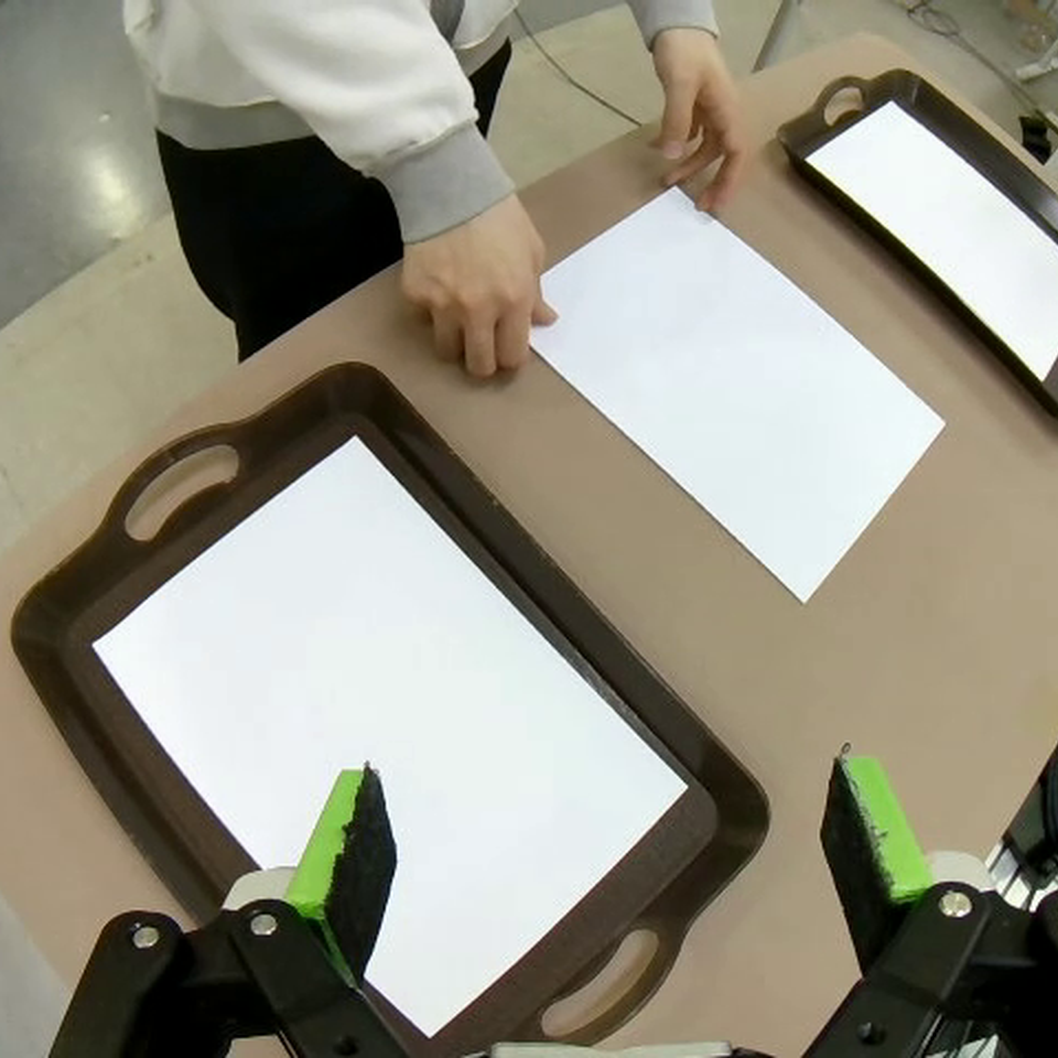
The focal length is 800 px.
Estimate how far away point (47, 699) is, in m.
0.376
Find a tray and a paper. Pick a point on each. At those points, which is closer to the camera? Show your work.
Tray: at (660, 887), depth ≈ 42.7 cm
Paper: at (708, 358), depth ≈ 56.5 cm
Compare the depths: 42.7 < 56.5
Closer: tray
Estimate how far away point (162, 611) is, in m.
0.424
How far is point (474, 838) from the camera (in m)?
0.418
